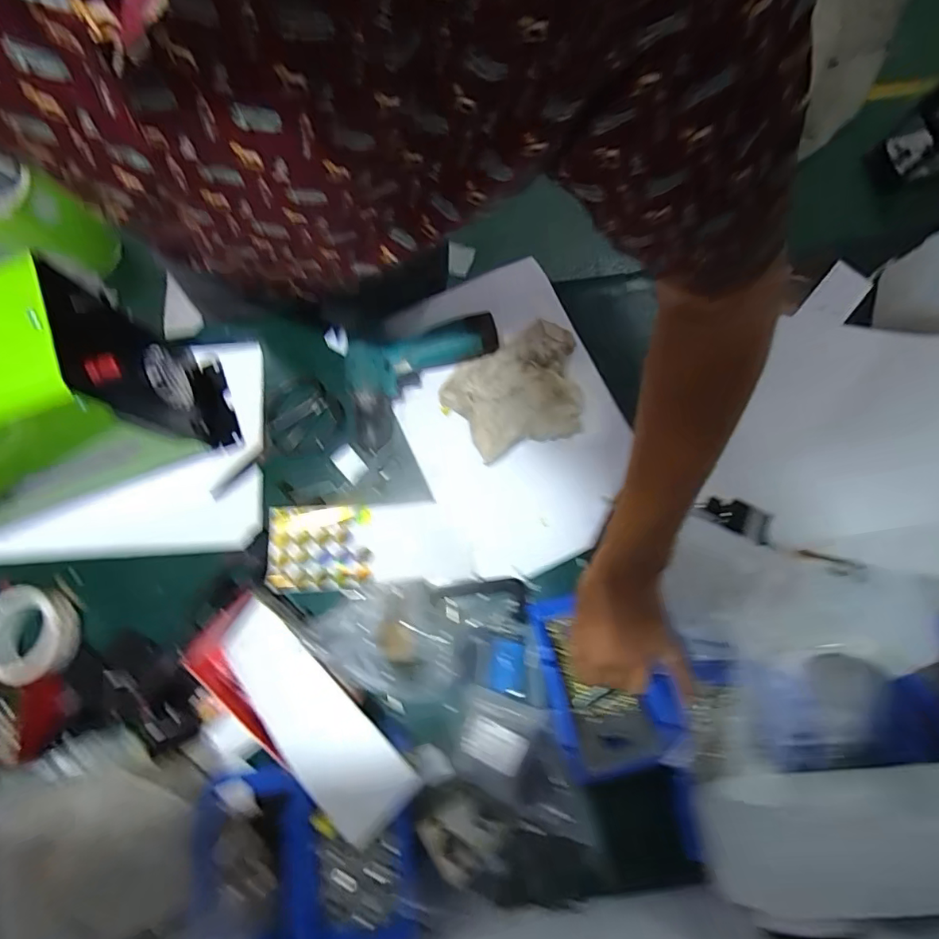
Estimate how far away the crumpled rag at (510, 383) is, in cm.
66.7
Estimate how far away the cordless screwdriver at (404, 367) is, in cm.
66.0
